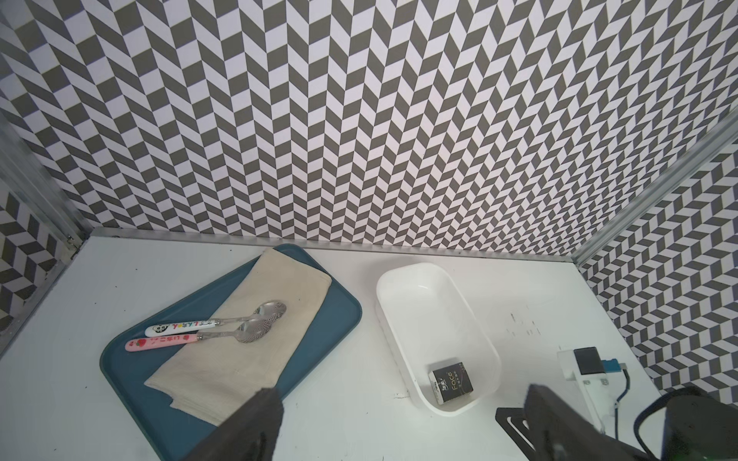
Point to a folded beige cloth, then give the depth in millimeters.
(247, 359), 393 mm
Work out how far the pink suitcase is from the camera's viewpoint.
No pink suitcase in this image
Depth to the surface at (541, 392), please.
82 mm
